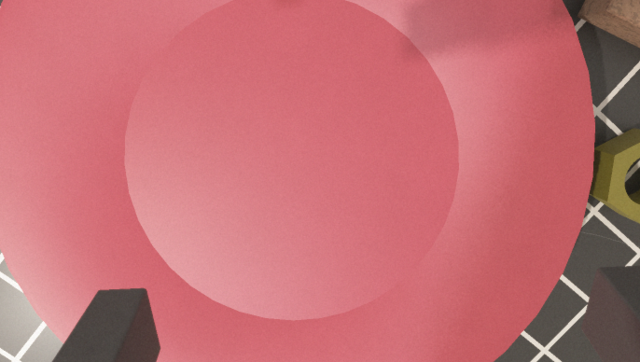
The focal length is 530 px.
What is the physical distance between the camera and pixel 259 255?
22.2 cm

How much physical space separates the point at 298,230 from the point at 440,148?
0.067 meters

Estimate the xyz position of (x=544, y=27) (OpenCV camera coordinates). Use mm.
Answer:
(83, -56, 195)

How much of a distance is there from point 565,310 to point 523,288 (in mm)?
35

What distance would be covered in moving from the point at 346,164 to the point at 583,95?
94 millimetres

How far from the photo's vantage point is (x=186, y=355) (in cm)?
22.3

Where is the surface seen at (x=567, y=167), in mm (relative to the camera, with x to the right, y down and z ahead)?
(97, -5, 206)

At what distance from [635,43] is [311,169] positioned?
0.450 ft

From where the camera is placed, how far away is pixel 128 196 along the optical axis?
216 millimetres

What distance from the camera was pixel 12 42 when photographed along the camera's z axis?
0.633 feet

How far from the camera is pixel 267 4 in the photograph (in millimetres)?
202

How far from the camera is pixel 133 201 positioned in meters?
0.217

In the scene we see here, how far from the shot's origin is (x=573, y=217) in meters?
0.209

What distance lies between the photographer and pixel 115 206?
0.215 meters

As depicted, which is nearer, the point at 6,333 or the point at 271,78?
the point at 271,78

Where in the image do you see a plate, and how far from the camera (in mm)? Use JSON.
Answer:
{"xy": [290, 172], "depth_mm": 215}
